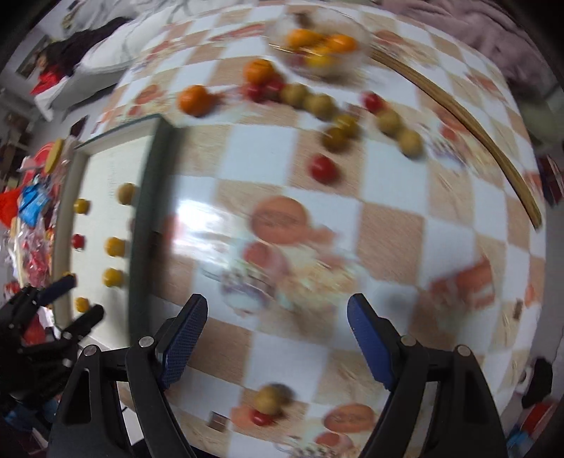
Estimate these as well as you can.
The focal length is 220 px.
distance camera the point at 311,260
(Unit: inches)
~6.8 inches.

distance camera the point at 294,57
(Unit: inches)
~6.2 inches.

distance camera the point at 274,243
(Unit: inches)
~7.1 inches.

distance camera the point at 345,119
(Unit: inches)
~6.5 inches.

